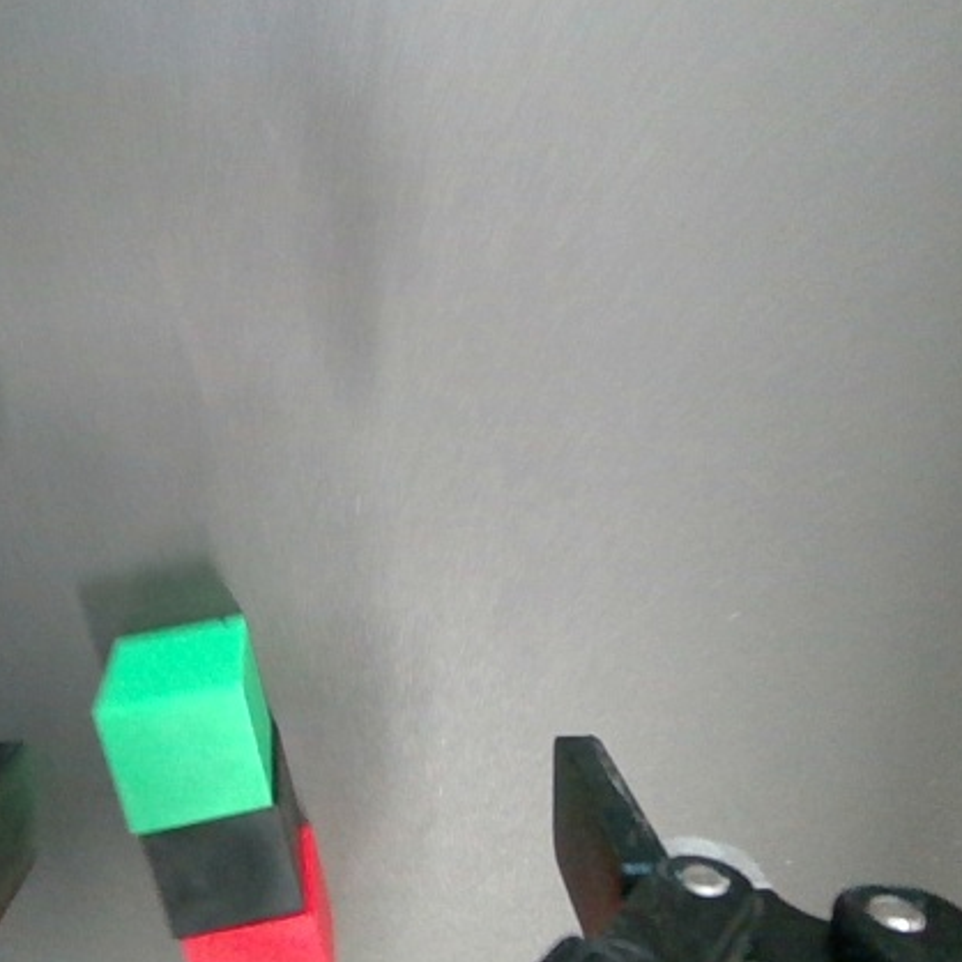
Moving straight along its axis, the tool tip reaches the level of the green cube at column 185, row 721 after 41 mm.
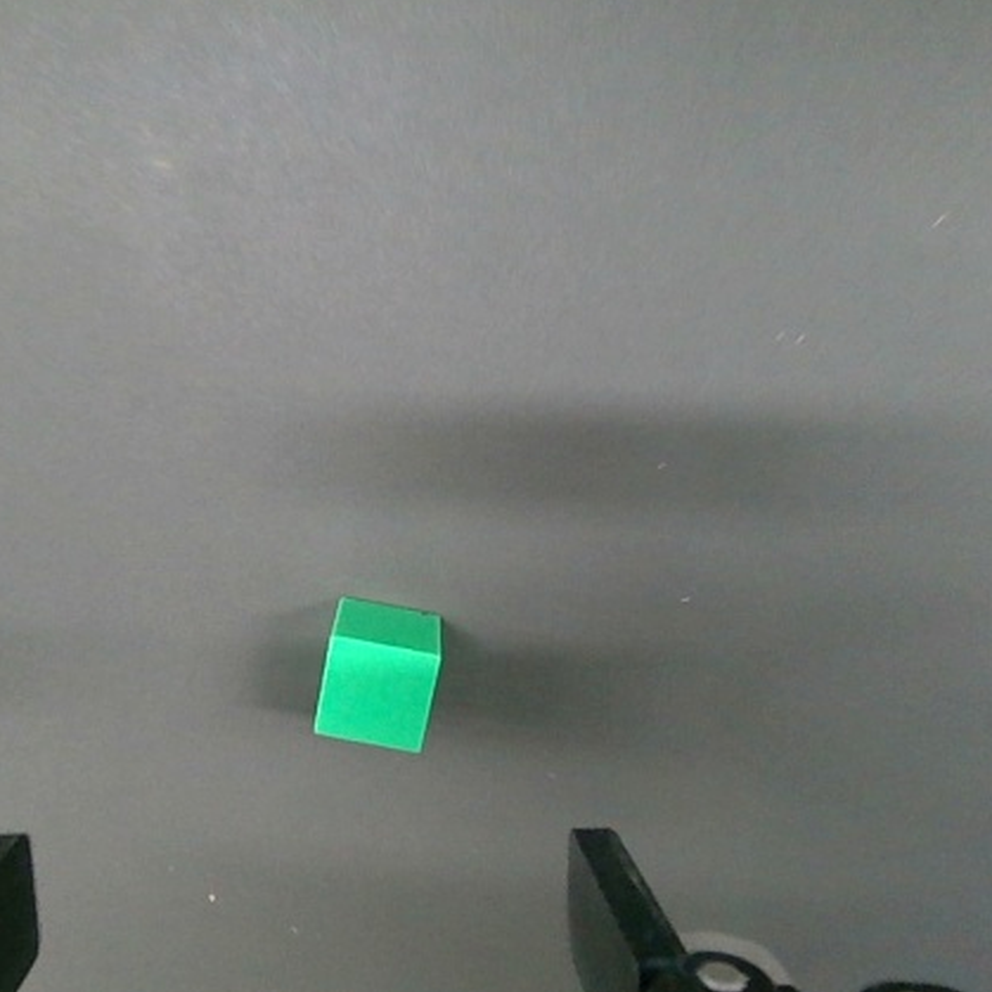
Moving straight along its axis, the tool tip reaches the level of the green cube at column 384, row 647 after 117 mm.
